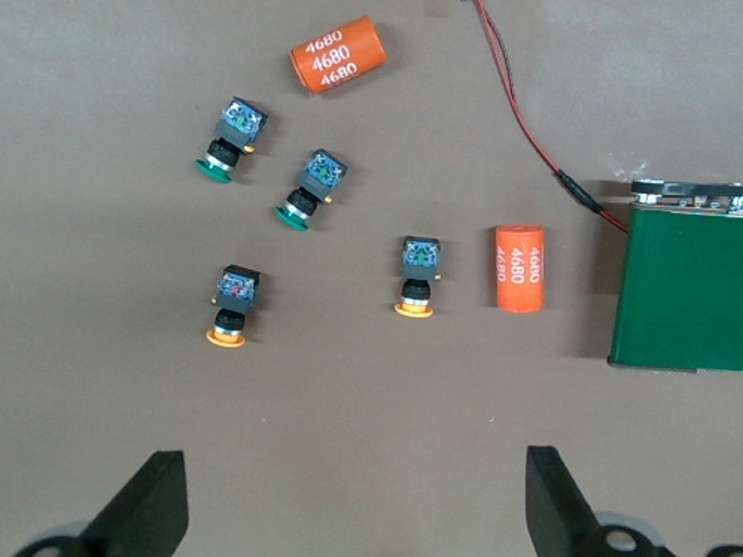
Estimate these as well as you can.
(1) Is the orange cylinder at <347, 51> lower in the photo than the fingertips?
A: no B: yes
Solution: A
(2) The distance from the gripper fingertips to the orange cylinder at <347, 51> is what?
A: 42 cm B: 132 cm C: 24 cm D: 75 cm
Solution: A
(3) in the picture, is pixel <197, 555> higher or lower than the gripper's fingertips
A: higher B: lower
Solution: B
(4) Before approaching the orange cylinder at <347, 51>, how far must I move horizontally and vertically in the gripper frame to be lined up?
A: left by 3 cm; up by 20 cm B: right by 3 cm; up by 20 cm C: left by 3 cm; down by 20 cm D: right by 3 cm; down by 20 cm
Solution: A
